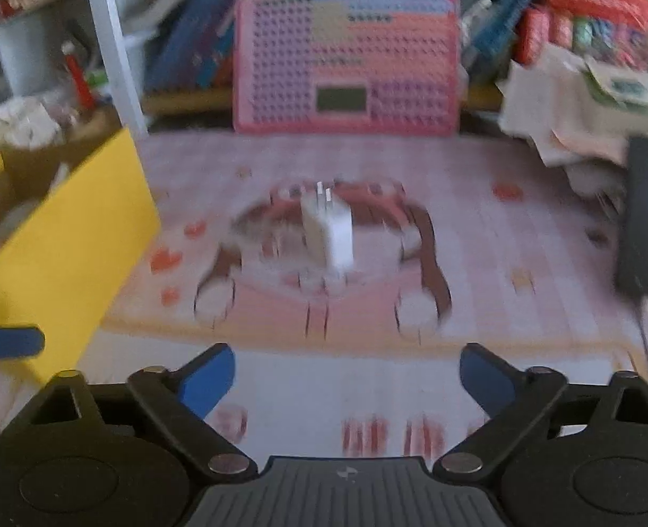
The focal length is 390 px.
1. Determine whether the white charger at (x=330, y=230) or the spot at pixel (x=615, y=509) is closer to the camera.
spot at pixel (x=615, y=509)
2. Find the distance between the spot at pixel (x=178, y=360) and the camera. Measure in mm.
276
3. From the camera's point of view, is the spot at pixel (x=210, y=308) or the spot at pixel (x=432, y=202) farther away?
spot at pixel (x=432, y=202)
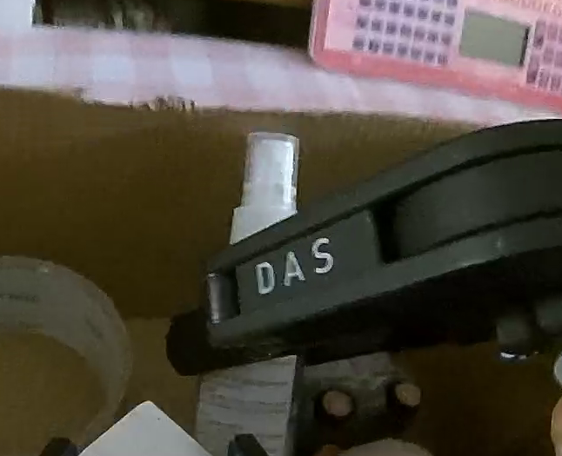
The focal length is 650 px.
4. Determine whether the spot at pixel (x=414, y=438) or the cardboard box at (x=70, y=182) is closer to the camera.
cardboard box at (x=70, y=182)
5. Find the distance between the bottle at (x=265, y=191) and the camera. Measure in mm.
199
6. From the camera's point of view, is the spot at pixel (x=273, y=250) or the spot at pixel (x=384, y=190) farther away?
spot at pixel (x=273, y=250)
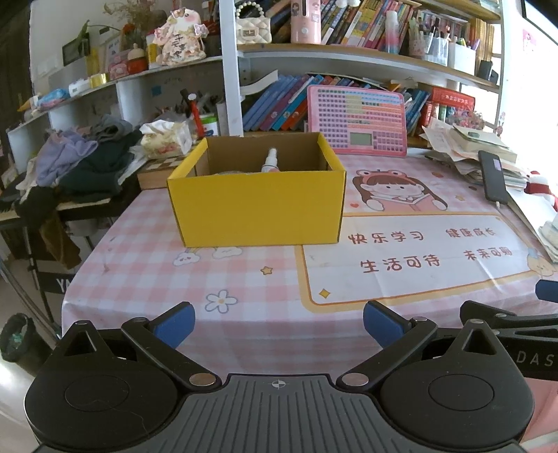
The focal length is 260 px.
7. Determine whether the spot at pixel (x=68, y=338) or the pink checked tablecloth at (x=157, y=265) is closer to the camera.
spot at pixel (x=68, y=338)
8. Find the distance between the spot at pixel (x=418, y=205) and the camera. Measure in mm.
487
9. From the camera's point of view, is the small white spray bottle at (x=271, y=161) or the yellow cardboard box at (x=258, y=206) farther away?
small white spray bottle
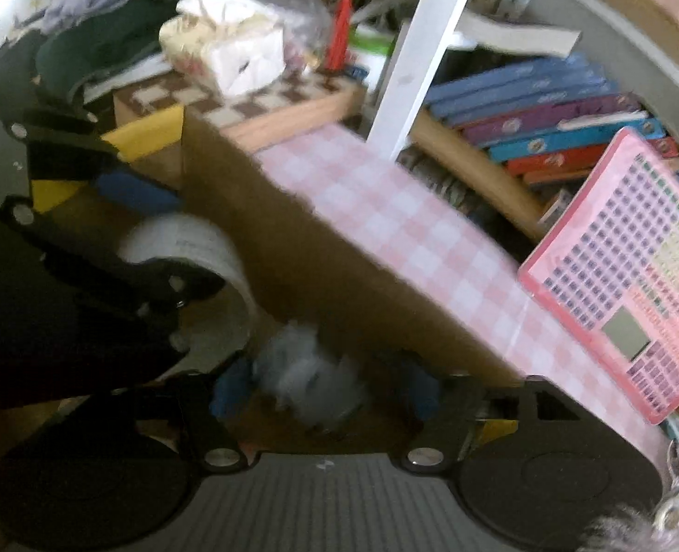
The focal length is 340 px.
10. Determine whether the spot at pixel (x=226, y=217) or the toy car at (x=312, y=378) is closer to the camera.
toy car at (x=312, y=378)
11. Find the distance between the spot at pixel (x=369, y=27) and the camera. Measure in mm.
401
12. From the camera's point of view, is the spot at pixel (x=597, y=224) or the spot at pixel (x=111, y=196) farther away?
spot at pixel (x=597, y=224)
